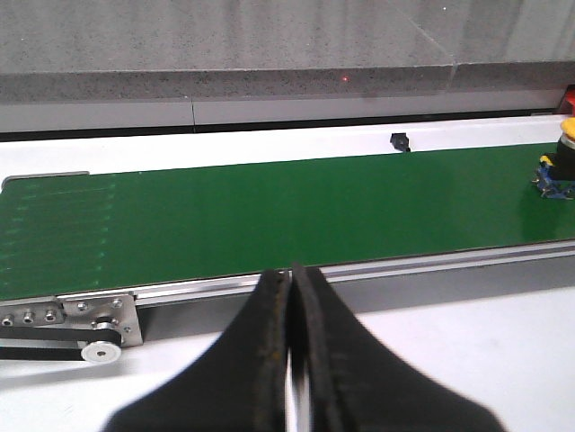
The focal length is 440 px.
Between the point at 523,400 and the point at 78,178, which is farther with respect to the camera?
the point at 78,178

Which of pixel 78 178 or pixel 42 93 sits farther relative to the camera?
pixel 42 93

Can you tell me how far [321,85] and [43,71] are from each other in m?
0.35

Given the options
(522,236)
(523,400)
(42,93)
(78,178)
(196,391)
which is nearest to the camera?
(196,391)

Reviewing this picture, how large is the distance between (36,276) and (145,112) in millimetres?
323

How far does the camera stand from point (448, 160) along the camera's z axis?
1.599 feet

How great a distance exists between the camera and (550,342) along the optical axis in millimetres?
394

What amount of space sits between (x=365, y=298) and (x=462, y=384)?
108 mm

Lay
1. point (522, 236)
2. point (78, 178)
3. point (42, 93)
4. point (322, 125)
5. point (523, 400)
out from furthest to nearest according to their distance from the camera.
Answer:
point (322, 125) > point (42, 93) > point (78, 178) > point (522, 236) > point (523, 400)

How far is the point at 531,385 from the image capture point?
0.36m

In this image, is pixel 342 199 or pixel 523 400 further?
pixel 342 199

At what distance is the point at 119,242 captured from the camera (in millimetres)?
372

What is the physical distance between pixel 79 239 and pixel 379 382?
1.182 ft

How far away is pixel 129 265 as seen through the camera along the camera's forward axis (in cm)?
35.3

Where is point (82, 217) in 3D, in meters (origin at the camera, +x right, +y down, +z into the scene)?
(-0.183, 0.019, 0.394)

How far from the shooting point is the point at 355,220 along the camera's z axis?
16.04 inches

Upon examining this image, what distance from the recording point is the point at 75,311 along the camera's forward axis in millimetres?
334

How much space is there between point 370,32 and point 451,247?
0.46 m

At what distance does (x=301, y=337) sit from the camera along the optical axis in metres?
0.10

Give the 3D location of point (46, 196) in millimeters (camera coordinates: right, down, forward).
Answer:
(-224, 1, 412)

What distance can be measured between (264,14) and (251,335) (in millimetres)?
760

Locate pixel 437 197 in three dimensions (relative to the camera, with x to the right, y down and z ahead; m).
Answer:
(0.148, 0.001, 0.437)

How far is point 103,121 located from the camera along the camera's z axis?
0.61 meters
